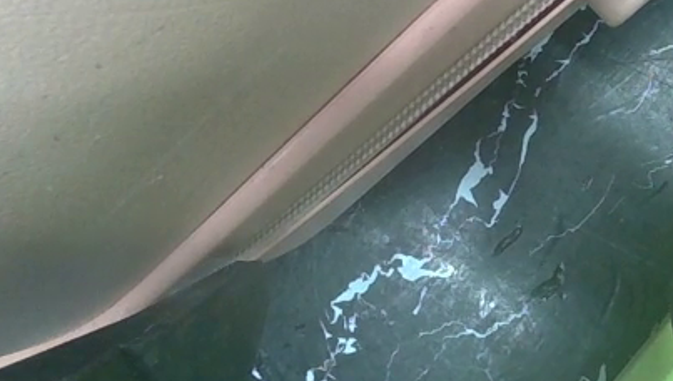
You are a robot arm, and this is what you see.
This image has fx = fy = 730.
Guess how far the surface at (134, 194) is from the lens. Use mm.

112

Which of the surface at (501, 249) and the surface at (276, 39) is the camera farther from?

surface at (501, 249)

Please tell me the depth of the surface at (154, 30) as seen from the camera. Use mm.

86

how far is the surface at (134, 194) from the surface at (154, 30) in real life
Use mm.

33

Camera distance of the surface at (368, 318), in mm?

274

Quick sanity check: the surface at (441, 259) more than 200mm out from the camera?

yes

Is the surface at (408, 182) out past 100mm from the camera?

yes

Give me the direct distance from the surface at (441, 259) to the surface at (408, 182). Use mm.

30

